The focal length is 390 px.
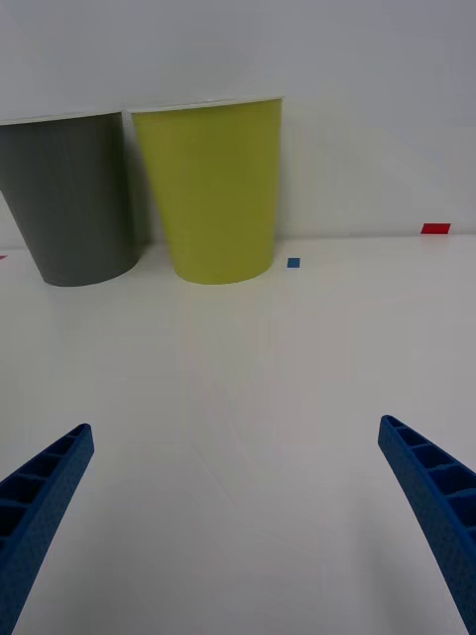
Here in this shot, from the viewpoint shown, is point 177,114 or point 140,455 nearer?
point 140,455

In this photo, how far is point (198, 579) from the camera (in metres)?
0.22

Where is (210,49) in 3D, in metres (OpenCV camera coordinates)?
(-0.037, -0.382, 0.545)

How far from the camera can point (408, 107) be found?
22.21 inches

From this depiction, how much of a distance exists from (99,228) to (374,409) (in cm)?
44.1

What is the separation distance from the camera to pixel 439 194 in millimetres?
632

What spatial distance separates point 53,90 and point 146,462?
59.2 cm

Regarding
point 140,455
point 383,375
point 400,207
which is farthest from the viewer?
point 400,207

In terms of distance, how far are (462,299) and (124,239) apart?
48.2cm

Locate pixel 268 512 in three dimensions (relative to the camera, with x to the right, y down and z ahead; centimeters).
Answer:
(2.1, 12.8, 25.6)

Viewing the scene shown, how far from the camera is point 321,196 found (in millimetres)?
652

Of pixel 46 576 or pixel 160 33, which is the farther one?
pixel 160 33

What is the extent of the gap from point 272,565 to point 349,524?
0.182 feet

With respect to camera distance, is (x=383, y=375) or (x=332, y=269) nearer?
(x=383, y=375)

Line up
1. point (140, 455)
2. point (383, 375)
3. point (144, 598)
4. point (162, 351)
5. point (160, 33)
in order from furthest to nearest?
point (160, 33)
point (162, 351)
point (383, 375)
point (140, 455)
point (144, 598)

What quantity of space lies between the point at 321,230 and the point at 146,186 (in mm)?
316

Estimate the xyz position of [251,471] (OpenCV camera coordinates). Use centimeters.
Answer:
(1.1, 11.2, 28.4)

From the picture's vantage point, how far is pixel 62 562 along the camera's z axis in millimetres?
238

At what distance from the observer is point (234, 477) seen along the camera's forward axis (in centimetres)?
28.1

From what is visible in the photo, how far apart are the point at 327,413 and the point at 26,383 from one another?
29.9 centimetres

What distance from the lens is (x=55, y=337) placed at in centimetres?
46.8

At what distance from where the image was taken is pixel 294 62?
545 millimetres

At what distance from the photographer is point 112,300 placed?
21.34 inches
